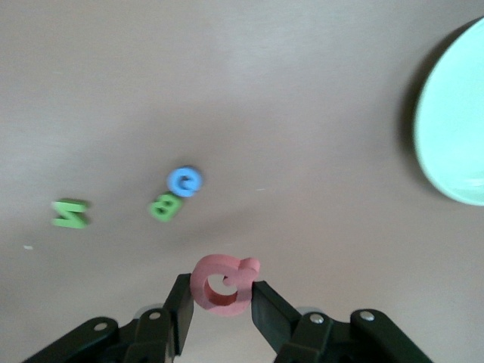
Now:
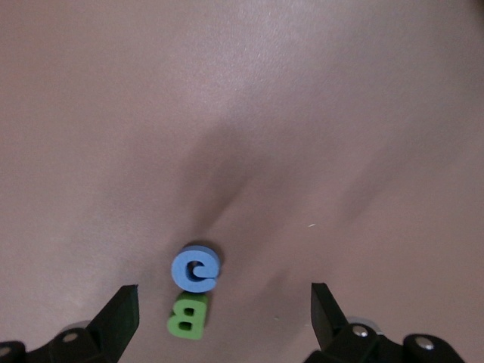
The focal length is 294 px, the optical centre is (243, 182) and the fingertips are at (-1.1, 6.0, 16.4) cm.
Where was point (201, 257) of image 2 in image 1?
[190, 176]
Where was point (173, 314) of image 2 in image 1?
[155, 201]
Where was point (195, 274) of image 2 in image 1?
[181, 184]
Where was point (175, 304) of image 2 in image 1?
[159, 196]
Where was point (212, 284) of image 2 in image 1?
[189, 194]
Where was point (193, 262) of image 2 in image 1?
[184, 177]
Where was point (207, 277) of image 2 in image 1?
[188, 189]
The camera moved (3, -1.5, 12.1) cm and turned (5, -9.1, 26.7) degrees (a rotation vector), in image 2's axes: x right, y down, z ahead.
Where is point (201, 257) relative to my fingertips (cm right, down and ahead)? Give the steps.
Match in image 1: (190, 176)
Lens distortion: small
With the camera's turn undone = (190, 176) rotated by (-5, 9.1, -26.7) degrees = (244, 214)
Shift in x = 244 - 201 = 43 px
Pixels from centre = 244 - 243 = 1 px
Depth = (focal length × move right - pixels from centre × move ahead) / shift = (294 × 3 - 1 × 12.1) / 43 = (882 - 12.1) / 43 = 869.9 / 43 = 20.2 cm
Right of the camera = (x - centre x) × depth / focal length = (201 - 243) × 20.2 / 294 = -2.9 cm
Down from the camera = (y - centre y) × depth / focal length = (257 - 182) × 20.2 / 294 = 5.2 cm
From the fingertips = (right, down, depth) - fingertips = (-2.9, 5.2, 20.2) - (-1.1, 6.0, 16.4) = (-1.8, -0.8, 3.8) cm
Would the fingertips close on that exact spot? no
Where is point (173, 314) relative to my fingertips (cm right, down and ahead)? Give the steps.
Match in image 1: (155, 201)
Lens distortion: small
With the camera's turn undone = (155, 201) rotated by (-5, 9.1, -26.7) degrees = (225, 252)
Shift in y = 252 - 314 = -62 px
Pixels from centre = 252 - 182 = 70 px
Depth = (focal length × move down - pixels from centre × move ahead) / shift = (294 × (-1.5) - 70 × 12.1) / (-62) = (-441 - 847) / (-62) = -1288 / (-62) = 20.8 cm
Right of the camera = (x - centre x) × depth / focal length = (173 - 243) × 20.8 / 294 = -5.0 cm
Down from the camera = (y - centre y) × depth / focal length = (314 - 182) × 20.8 / 294 = 9.3 cm
From the fingertips = (right, down, depth) - fingertips = (-5.0, 9.3, 20.8) - (-1.1, 6.0, 16.4) = (-3.9, 3.3, 4.4) cm
Would the fingertips close on that exact spot? no
